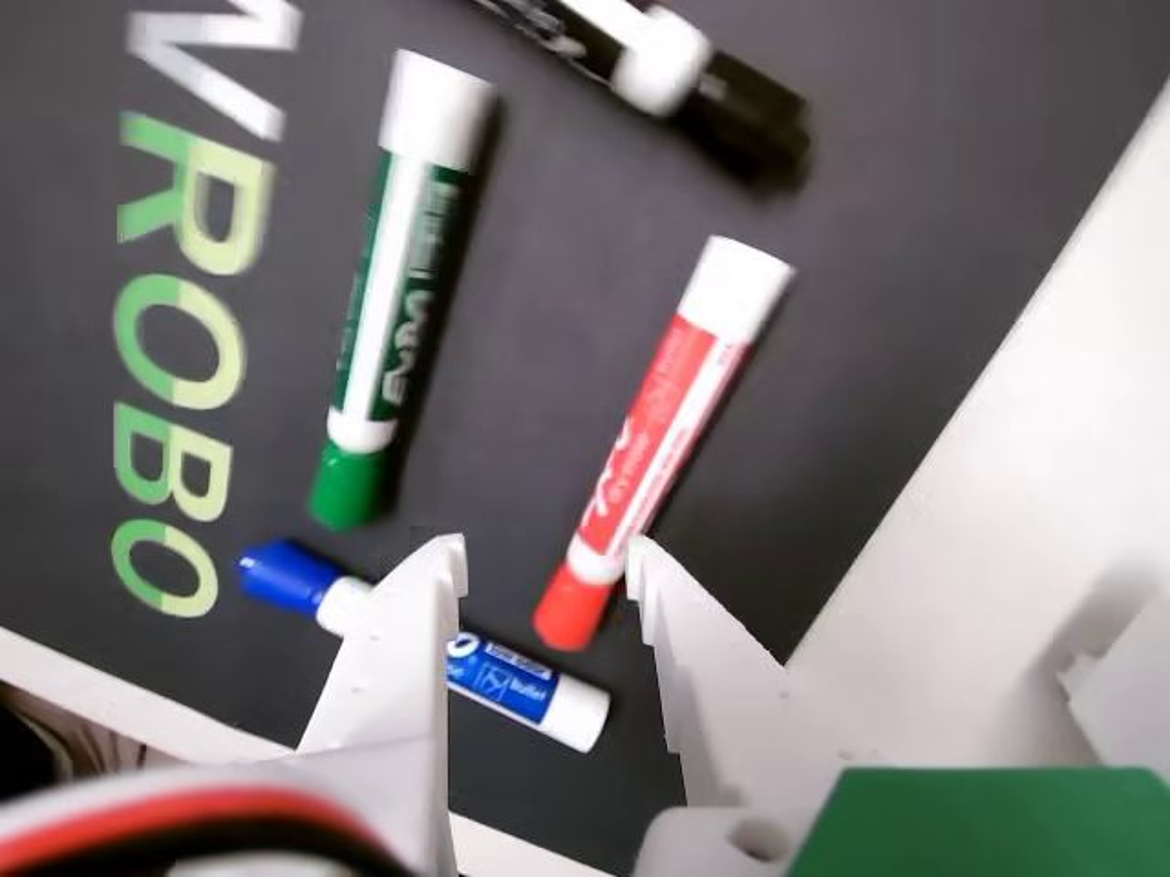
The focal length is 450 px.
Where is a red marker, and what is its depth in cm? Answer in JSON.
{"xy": [737, 284], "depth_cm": 10.5}
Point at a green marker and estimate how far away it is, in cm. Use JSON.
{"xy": [436, 105], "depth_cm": 10.3}
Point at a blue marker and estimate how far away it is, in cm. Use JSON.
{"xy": [542, 698], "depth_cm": 16.1}
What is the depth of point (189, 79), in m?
0.120
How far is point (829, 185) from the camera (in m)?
0.105
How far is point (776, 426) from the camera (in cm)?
12.7
